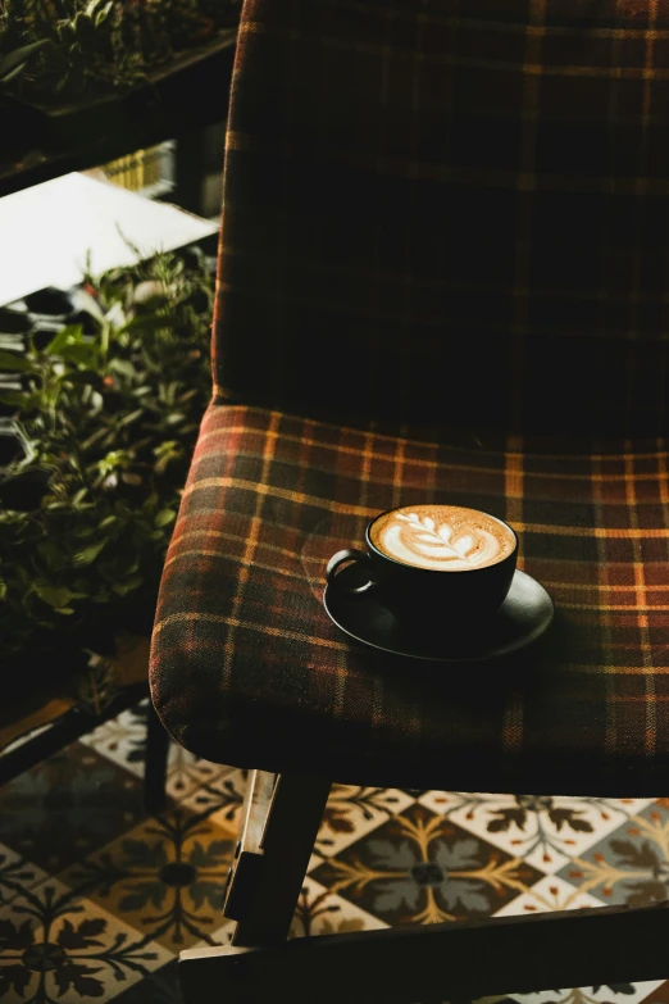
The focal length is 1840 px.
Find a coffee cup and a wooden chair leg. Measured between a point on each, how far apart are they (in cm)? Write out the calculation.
Coffee cup: pixel (433, 564), depth ≈ 123.3 cm
Wooden chair leg: pixel (272, 854), depth ≈ 128.5 cm
Gap in the image plane ≈ 23.2 cm
Depth gap = 128.5 - 123.3 = 5.2 cm
Straight-line distance = sqrt(gap in the image plane^2 + depth gap^2) = sqrt(23.2^2 + 5.2^2) = 23.8 cm
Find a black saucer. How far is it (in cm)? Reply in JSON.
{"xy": [438, 644], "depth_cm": 122.9}
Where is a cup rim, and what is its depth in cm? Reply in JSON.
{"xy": [441, 569], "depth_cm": 121.1}
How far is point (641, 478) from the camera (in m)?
1.473
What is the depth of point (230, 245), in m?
1.480
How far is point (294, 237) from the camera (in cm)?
148.2
